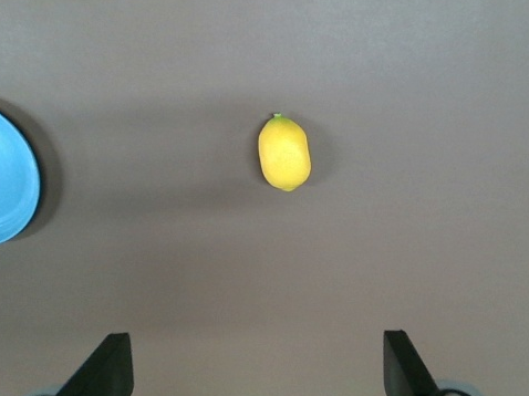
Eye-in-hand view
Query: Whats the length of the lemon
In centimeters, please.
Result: 9.2
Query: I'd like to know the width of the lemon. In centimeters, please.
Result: 5.8
